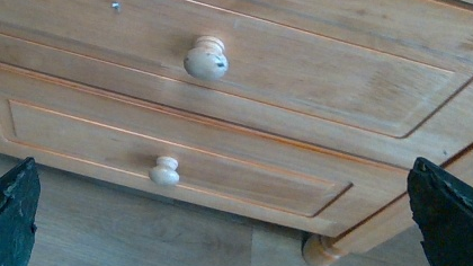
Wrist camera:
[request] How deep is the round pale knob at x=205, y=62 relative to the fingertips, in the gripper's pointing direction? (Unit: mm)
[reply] 138
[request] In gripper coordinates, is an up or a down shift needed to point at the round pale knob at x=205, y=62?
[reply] down
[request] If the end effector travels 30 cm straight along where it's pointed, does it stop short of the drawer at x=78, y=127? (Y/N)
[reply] N
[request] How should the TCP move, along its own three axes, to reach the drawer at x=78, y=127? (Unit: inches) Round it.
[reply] left by 4, down by 6, forward by 8
